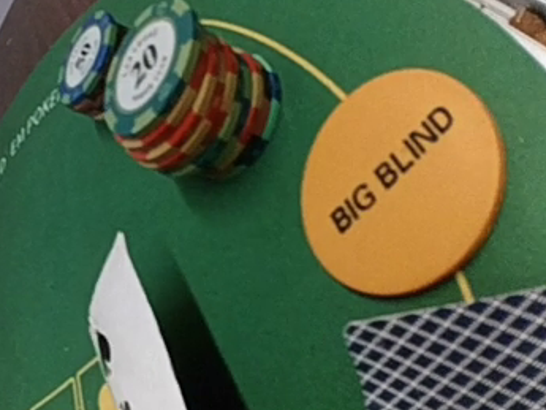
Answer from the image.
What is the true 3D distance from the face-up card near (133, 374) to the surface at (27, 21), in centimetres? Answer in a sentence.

Taking depth into account, the face-up card near (133, 374) and the surface at (27, 21) are 34.5 cm apart.

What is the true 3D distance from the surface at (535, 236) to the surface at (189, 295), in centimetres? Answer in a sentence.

Taking depth into account, the surface at (535, 236) and the surface at (189, 295) are 9.6 cm apart.

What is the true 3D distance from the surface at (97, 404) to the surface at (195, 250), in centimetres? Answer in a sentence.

Taking depth into account, the surface at (97, 404) and the surface at (195, 250) are 6.9 cm apart.

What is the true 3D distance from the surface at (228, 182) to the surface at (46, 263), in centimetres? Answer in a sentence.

Taking depth into account, the surface at (228, 182) and the surface at (46, 263) are 11.9 cm apart.

